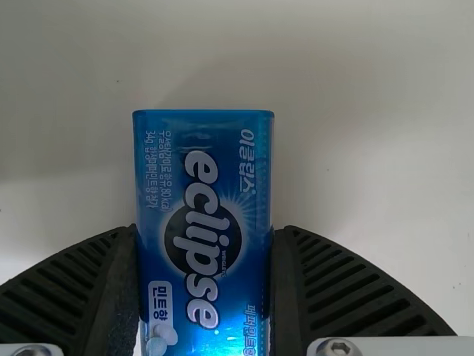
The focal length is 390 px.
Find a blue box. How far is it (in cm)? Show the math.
Location: (201, 160)
Endpoints: (138, 242), (270, 242)
Size in the image = 270 - 138 = 132 px
Real size: about 3.5 cm
Distance from the camera = focal length * real size / size in the image = 390 * 3.5 / 132 = 10.3 cm
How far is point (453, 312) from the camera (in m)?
0.143
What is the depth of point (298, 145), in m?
0.126
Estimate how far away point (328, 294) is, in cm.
8.5
